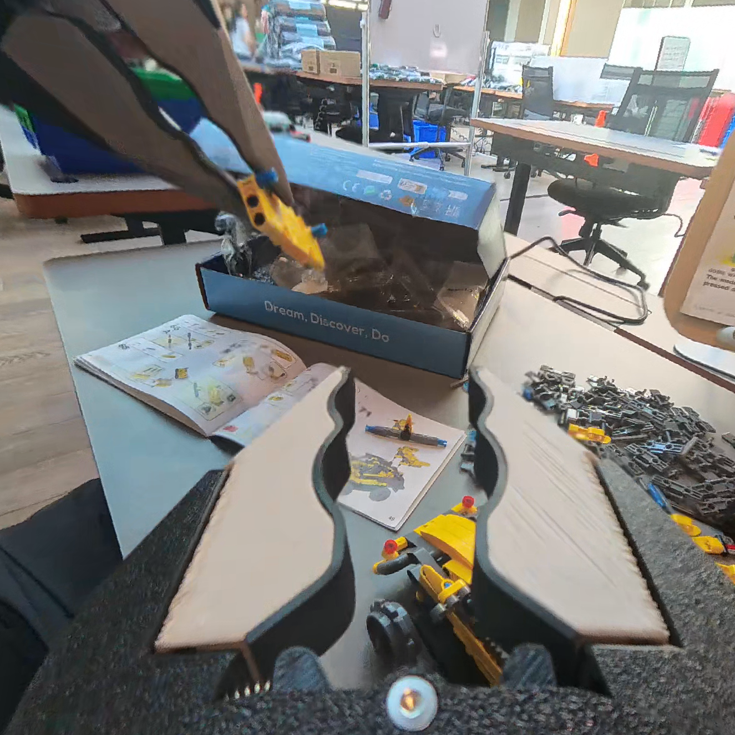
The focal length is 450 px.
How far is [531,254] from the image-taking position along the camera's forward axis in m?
0.810

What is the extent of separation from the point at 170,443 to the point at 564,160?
224.8 cm

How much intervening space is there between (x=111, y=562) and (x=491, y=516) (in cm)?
41.5

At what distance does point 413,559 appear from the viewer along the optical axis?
0.248 metres

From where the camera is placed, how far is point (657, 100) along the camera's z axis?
2389 millimetres

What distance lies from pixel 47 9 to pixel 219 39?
6.7 cm

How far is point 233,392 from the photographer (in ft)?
1.370

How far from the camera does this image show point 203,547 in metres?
0.076

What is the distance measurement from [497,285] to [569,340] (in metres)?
0.116

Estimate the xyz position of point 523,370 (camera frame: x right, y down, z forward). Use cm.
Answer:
(17.5, 0.5, 48.2)

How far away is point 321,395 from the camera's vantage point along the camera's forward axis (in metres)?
0.120

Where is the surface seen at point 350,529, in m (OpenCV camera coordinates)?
(-0.011, 0.115, 0.306)

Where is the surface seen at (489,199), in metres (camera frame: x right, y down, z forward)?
(0.106, -0.140, 0.390)

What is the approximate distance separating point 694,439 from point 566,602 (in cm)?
40.8

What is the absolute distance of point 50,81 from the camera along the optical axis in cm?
19.1

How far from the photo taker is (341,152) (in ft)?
1.470

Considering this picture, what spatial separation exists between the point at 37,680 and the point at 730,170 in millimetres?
596

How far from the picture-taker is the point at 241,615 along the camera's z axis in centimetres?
6.4
